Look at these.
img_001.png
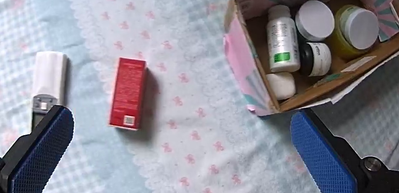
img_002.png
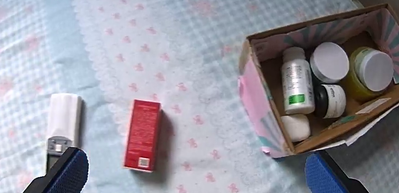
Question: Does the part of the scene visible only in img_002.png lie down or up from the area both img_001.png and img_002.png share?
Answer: Up.

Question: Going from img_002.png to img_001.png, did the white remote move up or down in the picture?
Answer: Up.

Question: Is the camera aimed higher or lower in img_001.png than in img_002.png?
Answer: Lower.

